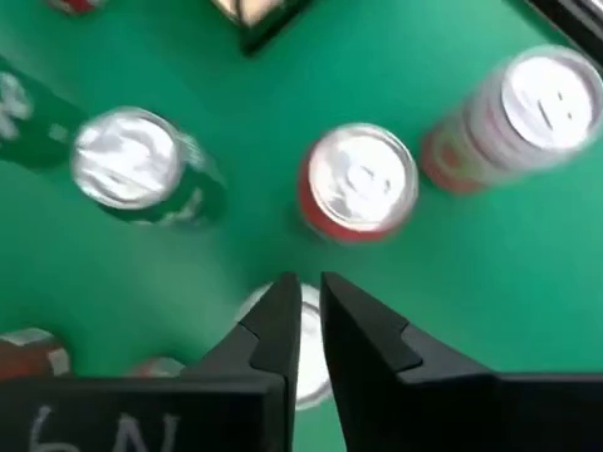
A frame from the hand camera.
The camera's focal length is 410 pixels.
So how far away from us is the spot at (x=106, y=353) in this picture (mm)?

311 mm

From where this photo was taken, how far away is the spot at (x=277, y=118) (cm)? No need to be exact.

33 cm

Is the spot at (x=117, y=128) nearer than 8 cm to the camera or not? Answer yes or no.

No

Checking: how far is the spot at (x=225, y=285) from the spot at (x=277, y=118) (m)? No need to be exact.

0.14 m

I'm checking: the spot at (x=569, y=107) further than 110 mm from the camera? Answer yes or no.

Yes

